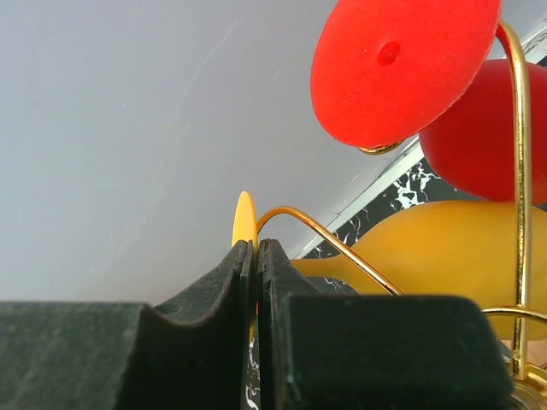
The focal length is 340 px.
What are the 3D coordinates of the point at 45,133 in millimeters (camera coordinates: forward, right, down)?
(317, -218, -71)

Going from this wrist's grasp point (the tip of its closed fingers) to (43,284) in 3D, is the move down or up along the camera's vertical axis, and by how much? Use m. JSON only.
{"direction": "down", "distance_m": 0.098}

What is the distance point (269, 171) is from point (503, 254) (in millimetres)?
322

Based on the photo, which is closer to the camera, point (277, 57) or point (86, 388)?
point (86, 388)

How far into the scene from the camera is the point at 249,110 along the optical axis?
0.37 m

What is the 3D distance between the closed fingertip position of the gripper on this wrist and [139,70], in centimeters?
23.2

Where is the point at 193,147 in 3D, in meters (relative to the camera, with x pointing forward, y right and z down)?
(0.383, -0.092, -0.069)

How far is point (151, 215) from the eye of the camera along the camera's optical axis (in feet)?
1.48

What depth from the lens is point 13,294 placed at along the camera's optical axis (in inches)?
19.48

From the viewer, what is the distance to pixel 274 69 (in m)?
0.34

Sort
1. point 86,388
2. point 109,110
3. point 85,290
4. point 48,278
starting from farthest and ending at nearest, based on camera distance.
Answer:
point 85,290
point 48,278
point 109,110
point 86,388

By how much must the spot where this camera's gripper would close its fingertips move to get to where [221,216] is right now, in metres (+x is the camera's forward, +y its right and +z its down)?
(0.346, -0.069, -0.004)

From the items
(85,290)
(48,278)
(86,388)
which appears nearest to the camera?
(86,388)

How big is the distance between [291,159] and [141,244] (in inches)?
10.02

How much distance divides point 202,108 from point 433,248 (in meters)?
0.27

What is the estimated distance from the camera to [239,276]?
0.335 ft

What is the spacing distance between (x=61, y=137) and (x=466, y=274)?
0.36 m

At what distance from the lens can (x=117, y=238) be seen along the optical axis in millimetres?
469

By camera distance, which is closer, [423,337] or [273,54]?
[423,337]

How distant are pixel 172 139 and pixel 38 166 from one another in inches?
5.39

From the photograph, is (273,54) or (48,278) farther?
(48,278)

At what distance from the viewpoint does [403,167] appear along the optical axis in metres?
0.48

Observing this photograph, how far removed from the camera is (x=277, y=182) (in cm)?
47.1

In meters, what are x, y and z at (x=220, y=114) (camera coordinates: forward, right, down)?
(0.358, -0.058, -0.100)

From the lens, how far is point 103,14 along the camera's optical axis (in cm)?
25.6

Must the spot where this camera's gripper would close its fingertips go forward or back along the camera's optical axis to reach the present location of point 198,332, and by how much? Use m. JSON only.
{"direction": "back", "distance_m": 0.101}

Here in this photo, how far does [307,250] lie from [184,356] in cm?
54.9
